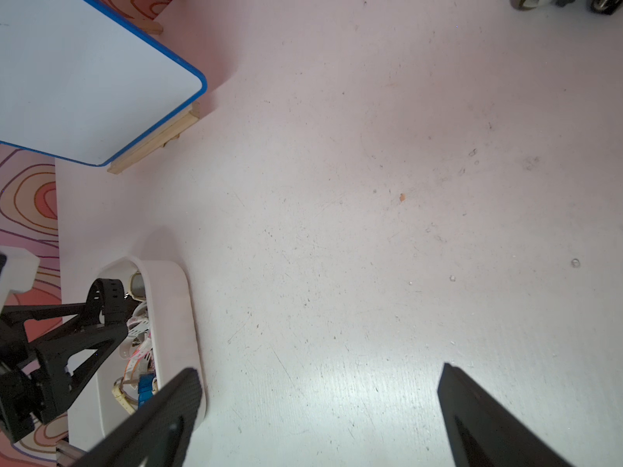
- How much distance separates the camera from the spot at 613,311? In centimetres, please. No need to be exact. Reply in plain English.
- The z-distance from the camera to the spot at 613,311 is 16 centimetres.
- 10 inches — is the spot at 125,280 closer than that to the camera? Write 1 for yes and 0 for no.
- 0
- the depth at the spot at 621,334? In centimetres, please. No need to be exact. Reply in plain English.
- The camera sees the spot at 621,334 at a depth of 16 centimetres.
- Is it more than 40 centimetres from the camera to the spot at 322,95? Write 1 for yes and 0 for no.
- 0
